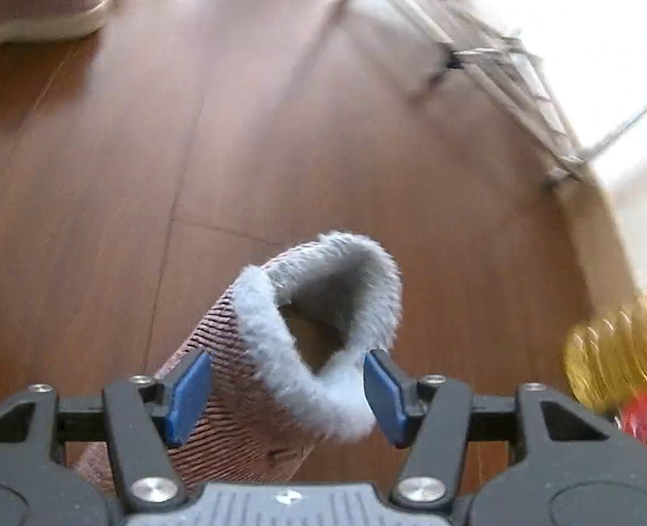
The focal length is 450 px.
how far away is the spot at pixel (586, 429) from the camera in this shot
[A] 21mm
[B] 74mm
[C] 40mm

B

how far away is the spot at pixel (423, 164) from the camera in this shot
[A] 346mm
[B] 222mm
[C] 539mm

C

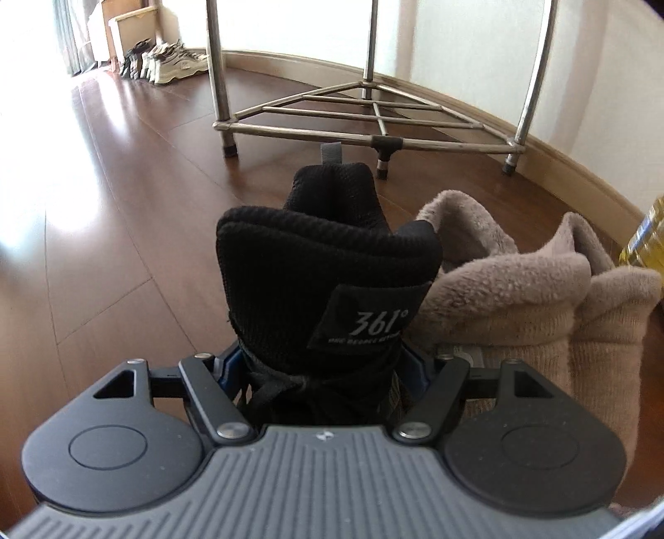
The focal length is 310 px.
how far away is the spot at pixel (539, 232) from the camera in this shot
[A] 373mm
[B] 174mm

A

how far away is the spot at pixel (552, 356) from the camera in this shot
[A] 97mm
[B] 247mm
[C] 155mm

C

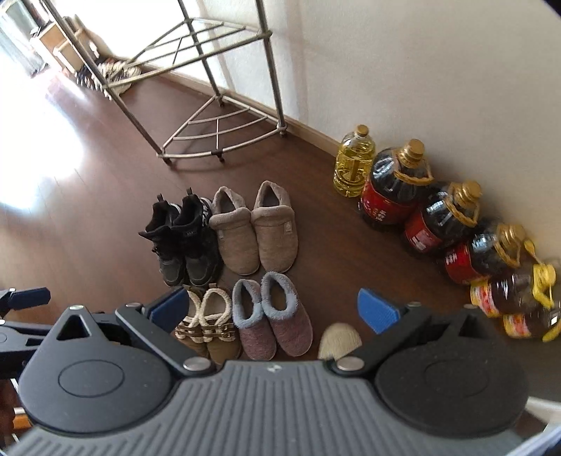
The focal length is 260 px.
how far away is the spot at pixel (243, 246) from the camera in this shot
[A] 1321mm
[B] 2280mm
[C] 765mm
[D] 443mm

C

how far away is the spot at pixel (277, 280) from the camera in this shot
[A] 689mm
[B] 1298mm

A

